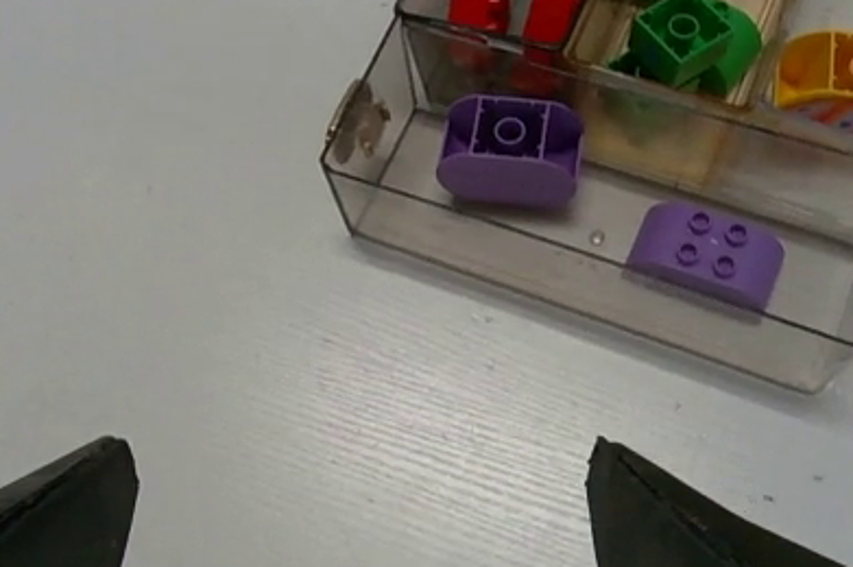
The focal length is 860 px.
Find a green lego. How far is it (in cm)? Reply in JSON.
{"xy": [683, 33], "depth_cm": 38.3}
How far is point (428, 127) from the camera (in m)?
0.427
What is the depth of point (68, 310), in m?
0.421
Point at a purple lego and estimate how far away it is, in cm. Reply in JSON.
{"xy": [509, 147], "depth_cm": 37.3}
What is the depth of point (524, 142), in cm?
37.8
